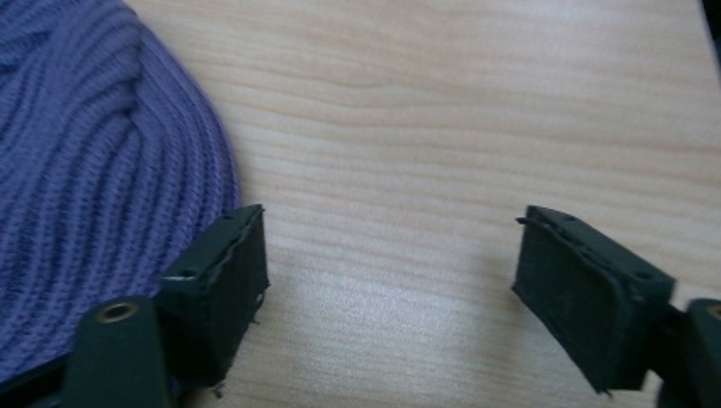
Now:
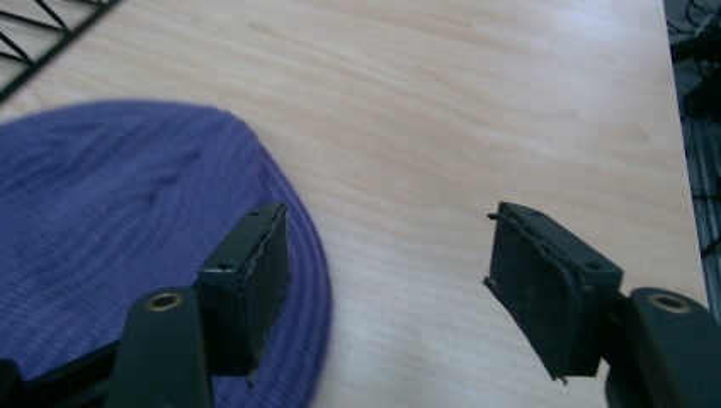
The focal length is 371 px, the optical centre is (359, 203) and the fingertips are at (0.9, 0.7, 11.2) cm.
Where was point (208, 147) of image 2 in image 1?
[60, 23]
